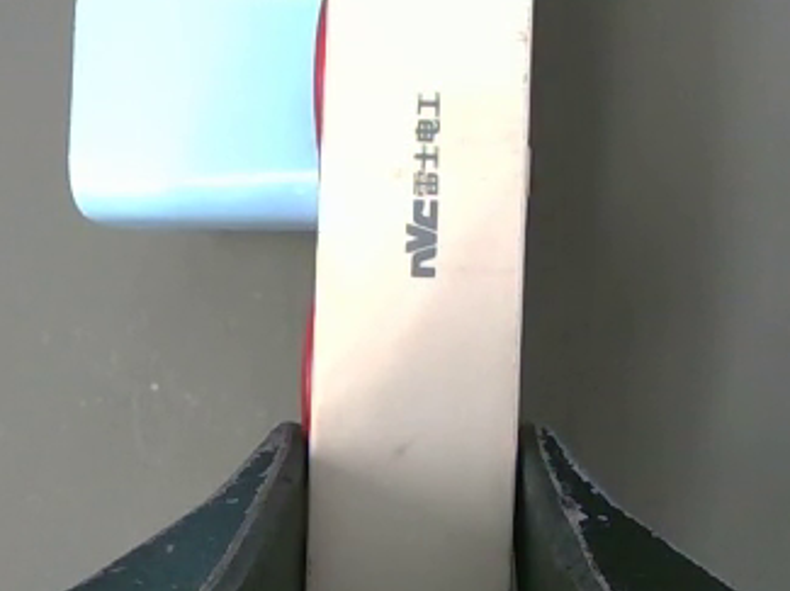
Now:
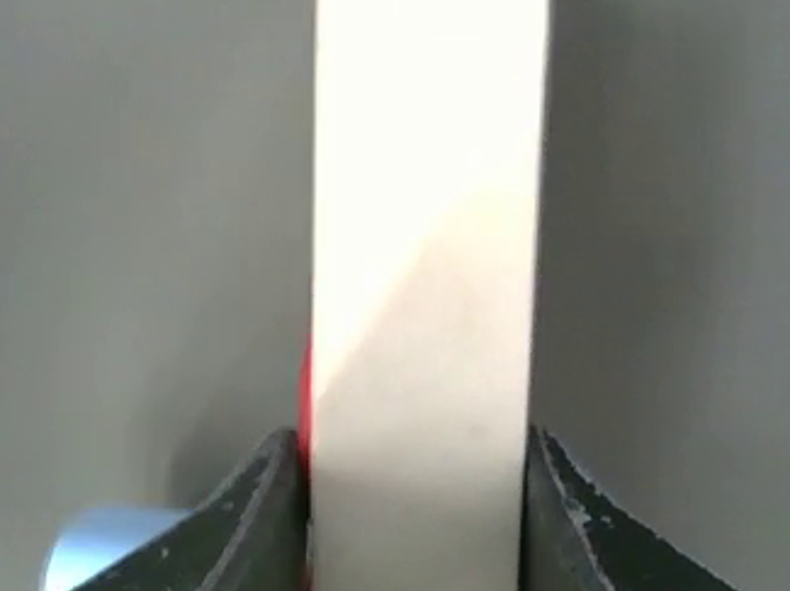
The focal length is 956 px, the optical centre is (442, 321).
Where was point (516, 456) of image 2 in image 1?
moved
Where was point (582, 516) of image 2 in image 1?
on the gripper
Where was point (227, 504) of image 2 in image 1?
on the gripper
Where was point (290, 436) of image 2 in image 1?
on the gripper
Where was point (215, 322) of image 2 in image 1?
hidden
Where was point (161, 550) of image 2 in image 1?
on the gripper
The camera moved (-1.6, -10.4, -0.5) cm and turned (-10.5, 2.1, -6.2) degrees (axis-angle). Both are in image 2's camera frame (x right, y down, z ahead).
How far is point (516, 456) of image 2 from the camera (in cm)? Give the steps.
Same point in image 1: it moved, so can't triangulate
Depth ≈ 12.2 cm
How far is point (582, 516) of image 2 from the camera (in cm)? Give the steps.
Same point in image 1: it moves with the camera, so can't triangulate
Depth ≈ 10.5 cm
